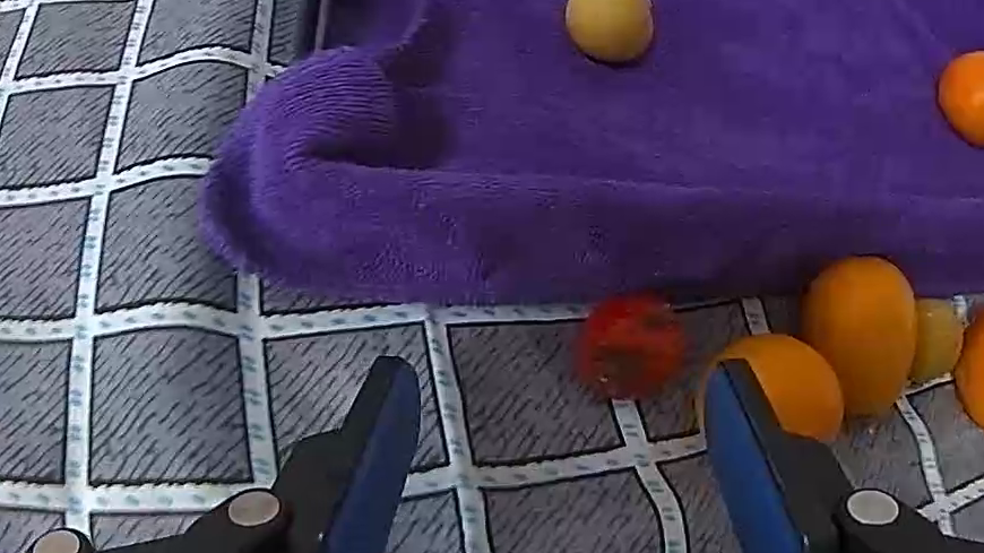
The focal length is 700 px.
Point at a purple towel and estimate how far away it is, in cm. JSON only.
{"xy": [687, 44], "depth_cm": 23.2}
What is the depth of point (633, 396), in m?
0.154
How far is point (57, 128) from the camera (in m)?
0.151
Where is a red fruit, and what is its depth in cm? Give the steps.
Pixel: (631, 344)
Edge pixels: (571, 347), (690, 347)
Size in the image = 690 - 571 = 119 px
True size ~ 2.6 cm
Distance from the camera = focal length * true size / size in the image = 700 * 2.6 / 119 = 15.3 cm
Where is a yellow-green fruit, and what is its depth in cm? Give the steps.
Pixel: (610, 16)
Edge pixels: (563, 18), (653, 18)
Size in the image = 653 - 563 = 90 px
True size ~ 2.7 cm
Distance from the camera = focal length * true size / size in the image = 700 * 2.7 / 90 = 21.0 cm
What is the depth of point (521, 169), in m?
0.179
